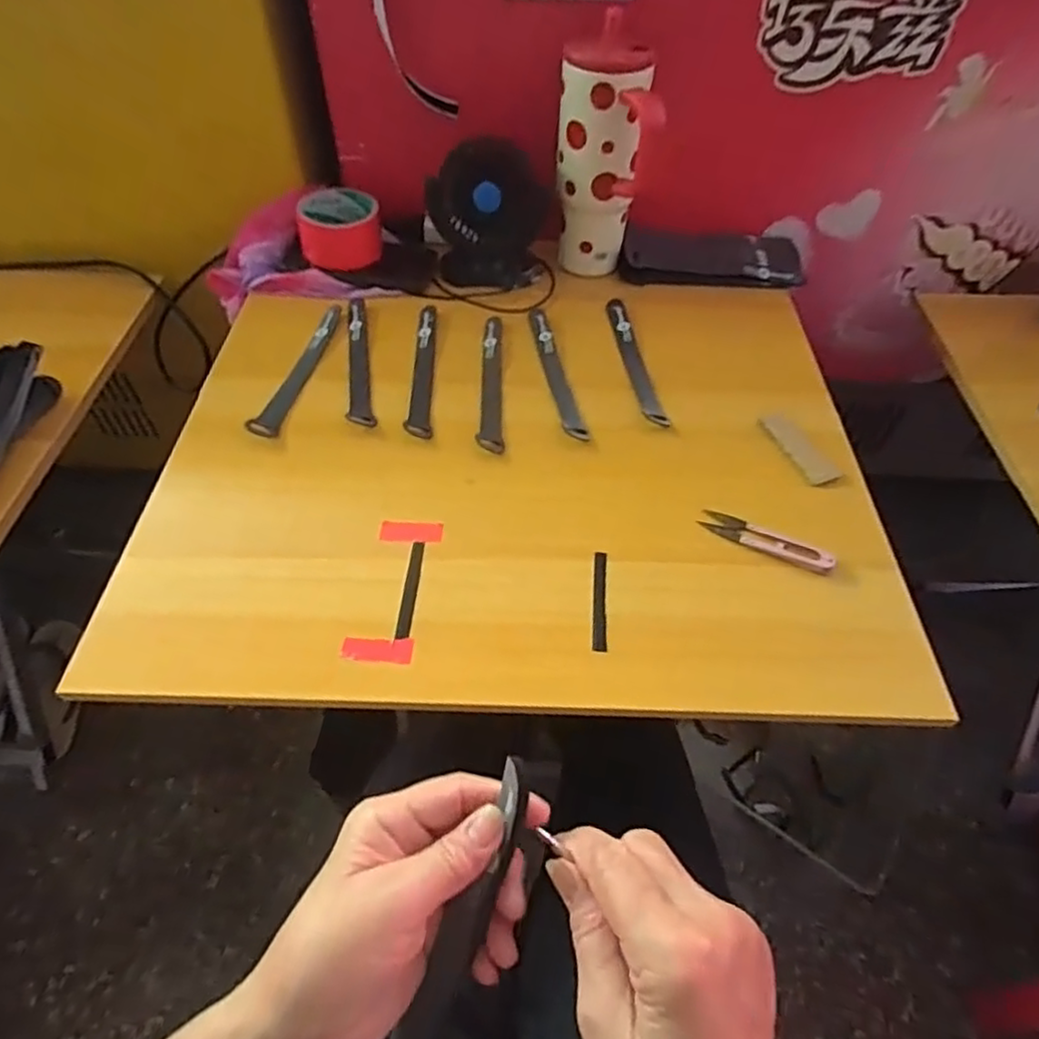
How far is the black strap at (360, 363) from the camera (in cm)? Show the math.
Edge pixels: (351, 300), (362, 426)
Physical span ≈ 12.5 cm
Span in the image = sqrt((362 - 351)^2 + (426 - 300)^2) = 126 px
Focal length ≈ 670 px
Depth = focal length * physical span / span in the image = 670 * 12.5 / 126 = 66.5 cm
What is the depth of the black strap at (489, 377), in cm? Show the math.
Edge pixels: (490, 316), (489, 452)
Physical span ≈ 12.9 cm
Span in the image = sqrt((490 - 489)^2 + (452 - 316)^2) = 136 px
Depth = focal length * physical span / span in the image = 670 * 12.9 / 136 = 63.6 cm
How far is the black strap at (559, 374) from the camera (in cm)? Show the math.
Edge pixels: (532, 309), (579, 441)
Physical span ≈ 13.5 cm
Span in the image = sqrt((579 - 532)^2 + (441 - 309)^2) = 140 px
Depth = focal length * physical span / span in the image = 670 * 13.5 / 140 = 64.6 cm
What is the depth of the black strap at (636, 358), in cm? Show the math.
Edge pixels: (610, 300), (659, 427)
Physical span ≈ 13.5 cm
Span in the image = sqrt((659 - 610)^2 + (427 - 300)^2) = 136 px
Depth = focal length * physical span / span in the image = 670 * 13.5 / 136 = 66.5 cm
